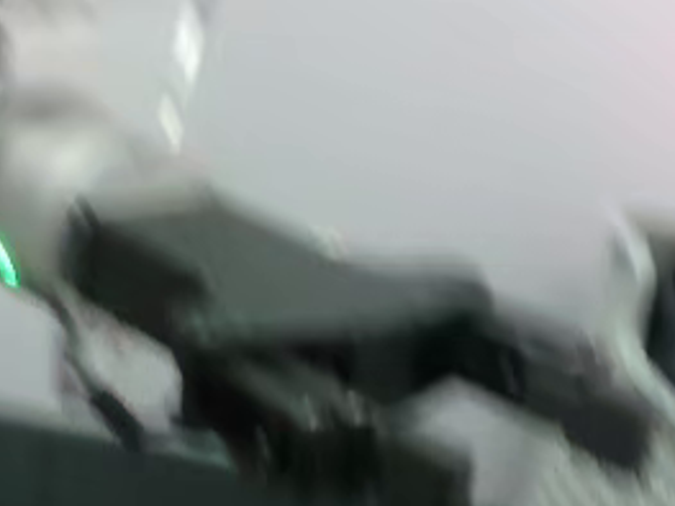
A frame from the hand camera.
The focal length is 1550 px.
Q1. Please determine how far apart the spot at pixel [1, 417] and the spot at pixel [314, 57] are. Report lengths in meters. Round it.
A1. The distance is about 0.23 m.

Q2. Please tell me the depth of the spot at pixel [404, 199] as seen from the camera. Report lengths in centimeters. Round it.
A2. It's 77 cm away.

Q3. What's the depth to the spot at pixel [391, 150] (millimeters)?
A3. Close to 762 mm.

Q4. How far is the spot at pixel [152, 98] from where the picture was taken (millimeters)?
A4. Looks like 733 mm.

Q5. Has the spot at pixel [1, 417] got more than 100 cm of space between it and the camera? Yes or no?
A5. No.

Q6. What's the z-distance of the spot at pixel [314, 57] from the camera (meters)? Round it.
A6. Estimated at 0.74 m.

